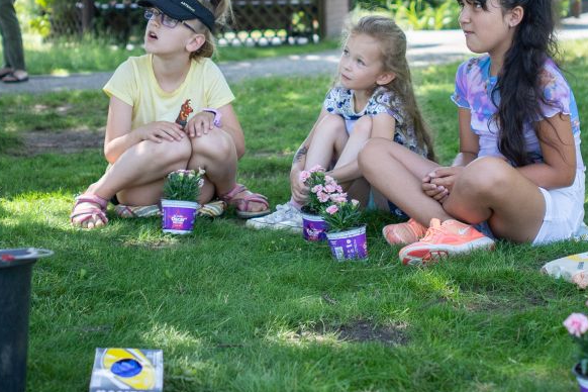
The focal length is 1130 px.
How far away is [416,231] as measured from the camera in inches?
167

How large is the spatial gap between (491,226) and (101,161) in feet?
8.50

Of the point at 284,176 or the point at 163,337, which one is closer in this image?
the point at 163,337

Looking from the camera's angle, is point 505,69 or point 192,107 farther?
point 192,107

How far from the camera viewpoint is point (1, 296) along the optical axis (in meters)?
2.63

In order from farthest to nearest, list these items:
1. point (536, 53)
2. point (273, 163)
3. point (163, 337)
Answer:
point (273, 163) → point (536, 53) → point (163, 337)

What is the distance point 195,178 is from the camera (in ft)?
14.9

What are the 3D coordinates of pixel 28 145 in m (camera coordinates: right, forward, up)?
(-1.53, 6.68, 0.29)

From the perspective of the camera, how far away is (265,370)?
299 cm

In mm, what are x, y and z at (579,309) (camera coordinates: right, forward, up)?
(860, 3400, -343)

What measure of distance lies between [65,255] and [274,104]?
3931 mm

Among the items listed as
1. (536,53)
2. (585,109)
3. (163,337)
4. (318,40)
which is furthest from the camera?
(318,40)

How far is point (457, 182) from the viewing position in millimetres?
4043

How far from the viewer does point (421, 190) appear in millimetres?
4248

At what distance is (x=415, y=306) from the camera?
3513 mm

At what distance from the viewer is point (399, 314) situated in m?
3.44

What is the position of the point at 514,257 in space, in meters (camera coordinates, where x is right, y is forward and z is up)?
(0.78, 4.00, -0.22)

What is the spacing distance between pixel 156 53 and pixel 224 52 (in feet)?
23.3

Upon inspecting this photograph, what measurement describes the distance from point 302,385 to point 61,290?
1.18 m

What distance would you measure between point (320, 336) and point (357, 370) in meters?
0.31

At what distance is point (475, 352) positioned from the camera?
10.2 feet

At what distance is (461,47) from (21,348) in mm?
10054

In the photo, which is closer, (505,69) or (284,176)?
(505,69)
